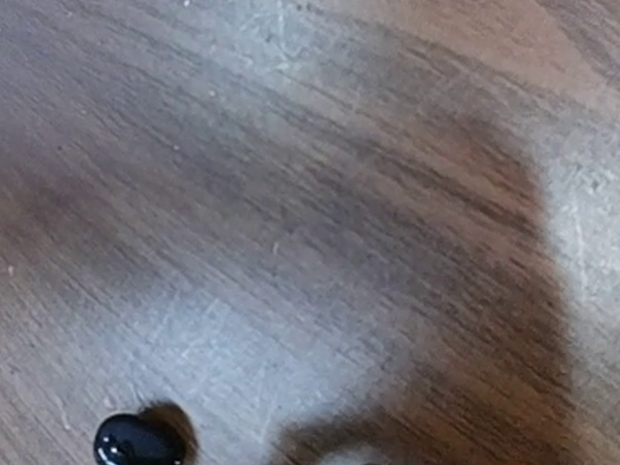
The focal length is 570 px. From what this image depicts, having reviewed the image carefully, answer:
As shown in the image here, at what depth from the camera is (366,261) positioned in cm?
10.0

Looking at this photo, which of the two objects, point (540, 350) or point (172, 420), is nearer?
point (540, 350)

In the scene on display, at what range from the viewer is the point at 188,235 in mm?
112

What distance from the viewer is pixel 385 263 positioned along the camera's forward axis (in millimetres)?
98

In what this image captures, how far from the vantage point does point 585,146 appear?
3.41 inches

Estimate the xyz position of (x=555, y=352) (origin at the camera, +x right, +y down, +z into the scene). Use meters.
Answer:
(0.041, 0.020, 0.088)

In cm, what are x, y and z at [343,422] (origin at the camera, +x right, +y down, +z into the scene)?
(0.6, 3.5, 10.1)

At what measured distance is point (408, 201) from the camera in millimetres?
97

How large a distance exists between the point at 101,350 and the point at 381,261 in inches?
2.62

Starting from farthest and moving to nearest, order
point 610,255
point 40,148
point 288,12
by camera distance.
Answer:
point 40,148 → point 288,12 → point 610,255

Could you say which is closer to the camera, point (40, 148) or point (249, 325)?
point (249, 325)

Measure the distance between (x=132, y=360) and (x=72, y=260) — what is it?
2.8cm

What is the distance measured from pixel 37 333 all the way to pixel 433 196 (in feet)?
0.324

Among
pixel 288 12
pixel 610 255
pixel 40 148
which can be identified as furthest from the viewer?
pixel 40 148

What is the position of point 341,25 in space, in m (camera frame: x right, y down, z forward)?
(0.006, -0.039, 0.102)

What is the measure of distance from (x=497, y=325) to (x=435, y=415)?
19 mm

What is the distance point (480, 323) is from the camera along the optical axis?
0.093 m

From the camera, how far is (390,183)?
9.8cm

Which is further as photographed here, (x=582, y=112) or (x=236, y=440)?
(x=236, y=440)

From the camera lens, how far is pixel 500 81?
9.2 cm

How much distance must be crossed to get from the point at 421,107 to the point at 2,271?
0.362 ft

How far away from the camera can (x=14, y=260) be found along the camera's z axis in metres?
0.131

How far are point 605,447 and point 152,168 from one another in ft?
0.338
